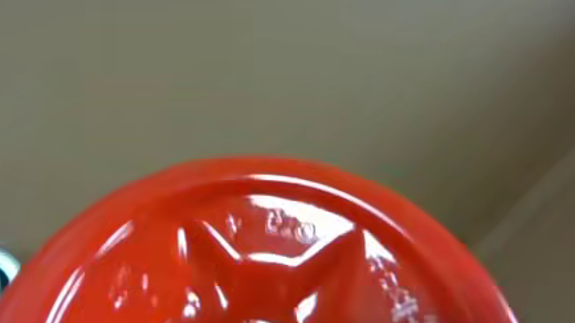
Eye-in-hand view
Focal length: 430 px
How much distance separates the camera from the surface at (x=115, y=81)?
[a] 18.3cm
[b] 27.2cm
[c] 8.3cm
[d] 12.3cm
b
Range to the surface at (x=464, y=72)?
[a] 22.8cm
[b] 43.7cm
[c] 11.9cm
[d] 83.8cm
b
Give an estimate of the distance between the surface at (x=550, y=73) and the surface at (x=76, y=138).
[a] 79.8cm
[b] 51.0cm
b
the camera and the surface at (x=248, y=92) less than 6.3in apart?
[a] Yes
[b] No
b
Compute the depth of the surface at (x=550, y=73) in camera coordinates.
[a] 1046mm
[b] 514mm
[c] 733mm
b
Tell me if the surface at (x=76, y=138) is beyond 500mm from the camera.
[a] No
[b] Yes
a
